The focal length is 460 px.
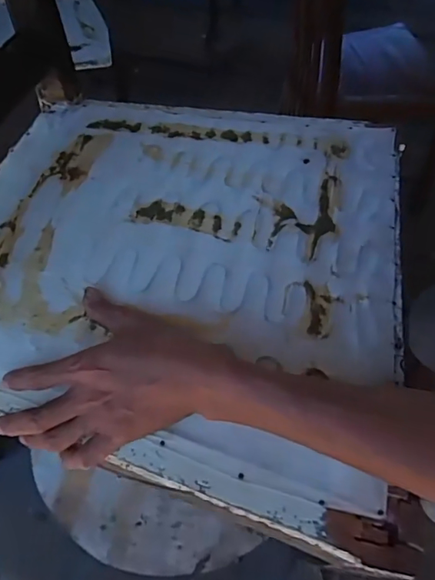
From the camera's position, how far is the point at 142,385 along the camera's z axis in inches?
14.49

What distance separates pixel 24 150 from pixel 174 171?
20.4 cm

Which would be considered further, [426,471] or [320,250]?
[320,250]

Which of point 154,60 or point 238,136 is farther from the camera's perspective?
point 154,60

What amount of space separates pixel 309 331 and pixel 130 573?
1.606 feet

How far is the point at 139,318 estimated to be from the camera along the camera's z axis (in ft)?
1.324

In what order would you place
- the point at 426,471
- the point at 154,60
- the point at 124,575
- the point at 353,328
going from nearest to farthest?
the point at 426,471 → the point at 353,328 → the point at 124,575 → the point at 154,60

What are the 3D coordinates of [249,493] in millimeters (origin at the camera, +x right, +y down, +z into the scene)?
(25, 149, 379)

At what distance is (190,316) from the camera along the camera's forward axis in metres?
0.423

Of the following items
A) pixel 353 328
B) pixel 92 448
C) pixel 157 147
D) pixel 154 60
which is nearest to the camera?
pixel 92 448

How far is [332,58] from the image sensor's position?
1.488 m

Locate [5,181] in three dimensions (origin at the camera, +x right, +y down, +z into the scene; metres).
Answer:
(-0.248, -0.130, 0.534)

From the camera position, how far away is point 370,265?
1.547ft

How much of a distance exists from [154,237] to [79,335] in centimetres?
11.8

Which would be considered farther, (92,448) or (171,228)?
(171,228)

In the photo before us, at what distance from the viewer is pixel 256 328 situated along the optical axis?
0.425 metres

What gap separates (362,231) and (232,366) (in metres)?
0.227

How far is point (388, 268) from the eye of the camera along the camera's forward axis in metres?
0.475

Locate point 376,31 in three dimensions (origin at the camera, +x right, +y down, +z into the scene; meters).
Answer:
(0.533, -0.870, 1.435)

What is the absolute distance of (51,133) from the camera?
575 mm

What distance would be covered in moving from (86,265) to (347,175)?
311 mm

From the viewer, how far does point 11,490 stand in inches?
29.33

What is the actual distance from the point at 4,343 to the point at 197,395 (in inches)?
7.15
